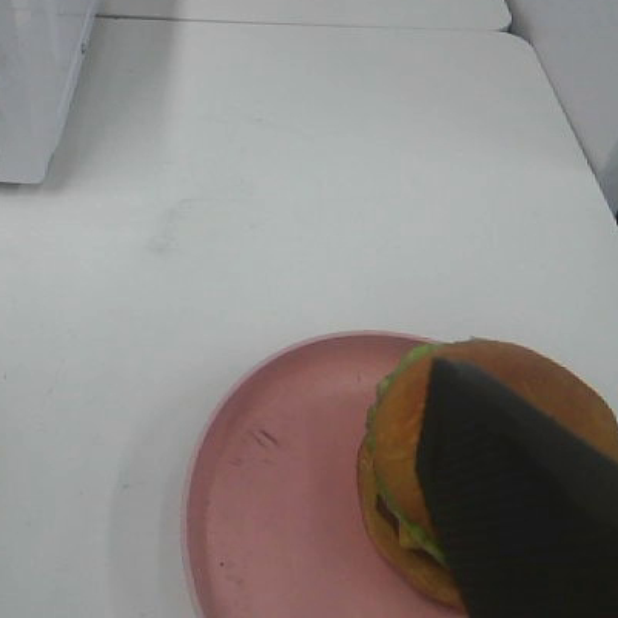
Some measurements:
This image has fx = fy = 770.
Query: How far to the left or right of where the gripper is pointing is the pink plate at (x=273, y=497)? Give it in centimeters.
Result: Right by 4.0 cm.
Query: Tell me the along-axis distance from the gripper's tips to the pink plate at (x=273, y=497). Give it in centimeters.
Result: 21.7 cm.
